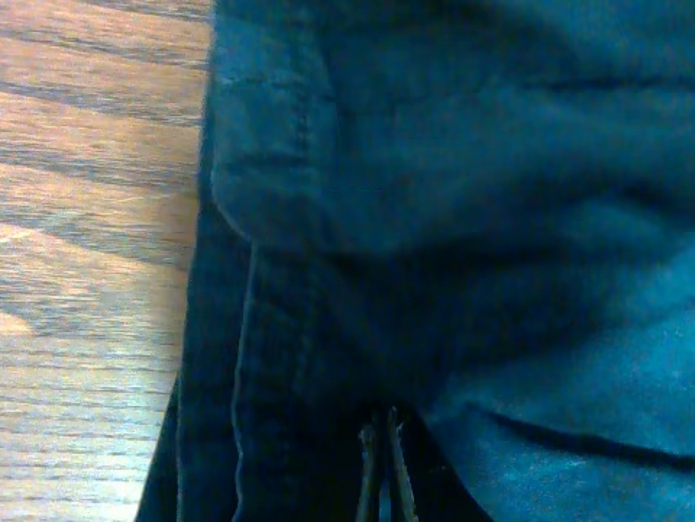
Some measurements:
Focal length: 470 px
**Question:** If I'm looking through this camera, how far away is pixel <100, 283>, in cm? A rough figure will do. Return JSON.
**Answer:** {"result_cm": 10}

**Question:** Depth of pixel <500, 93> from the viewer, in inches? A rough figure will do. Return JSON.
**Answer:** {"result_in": 4}

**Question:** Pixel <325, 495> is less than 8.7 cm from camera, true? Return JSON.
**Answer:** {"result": true}

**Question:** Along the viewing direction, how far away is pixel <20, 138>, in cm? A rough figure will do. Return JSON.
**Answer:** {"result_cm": 9}

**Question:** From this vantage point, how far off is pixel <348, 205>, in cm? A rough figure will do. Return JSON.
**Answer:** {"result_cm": 9}

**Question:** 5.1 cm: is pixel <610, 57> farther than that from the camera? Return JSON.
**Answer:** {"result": true}

